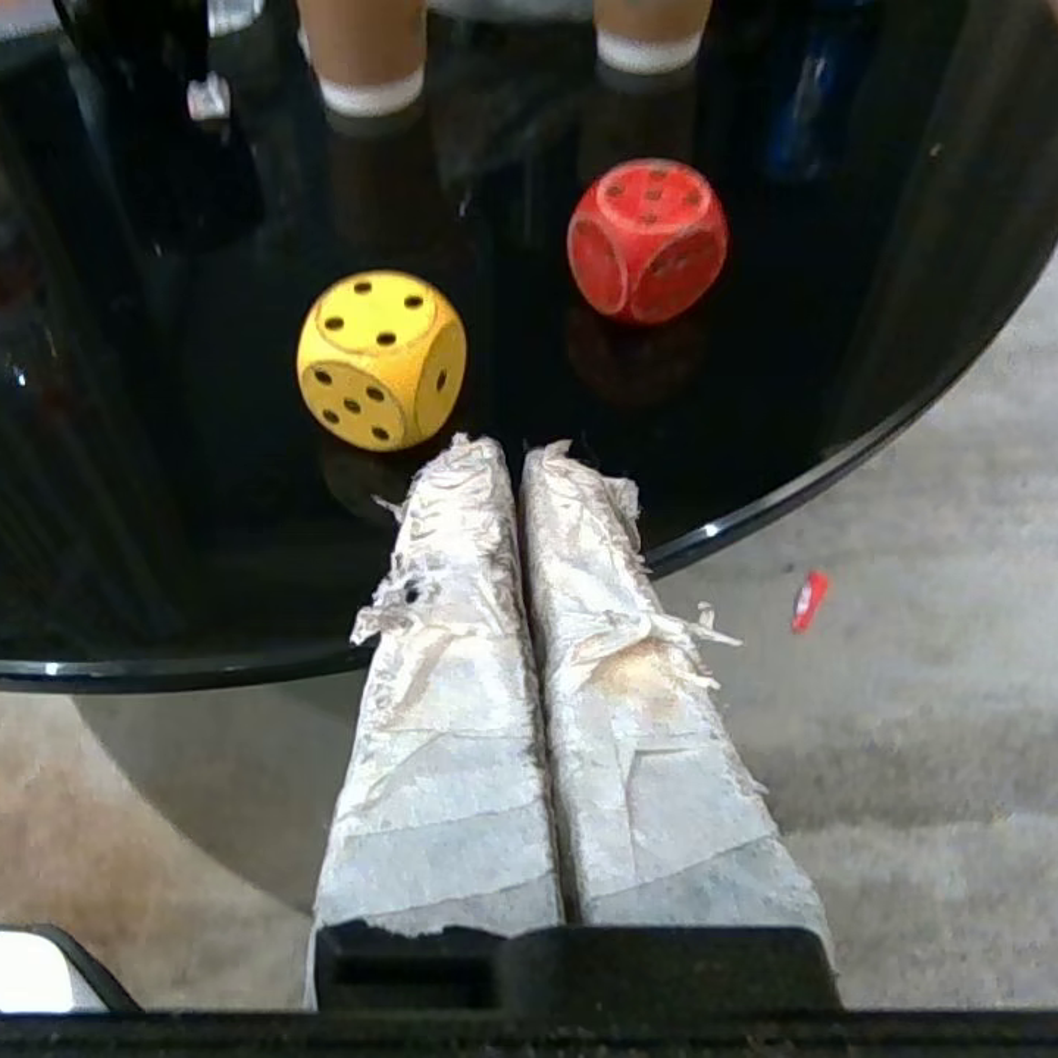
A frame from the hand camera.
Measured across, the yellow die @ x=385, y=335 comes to 6.4 centimeters.
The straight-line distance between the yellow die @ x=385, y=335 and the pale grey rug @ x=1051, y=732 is 67.6 centimeters.
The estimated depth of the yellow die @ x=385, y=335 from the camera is 34.4 centimeters.
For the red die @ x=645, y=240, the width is 6.5 centimeters.
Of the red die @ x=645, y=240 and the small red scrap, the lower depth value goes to the red die.
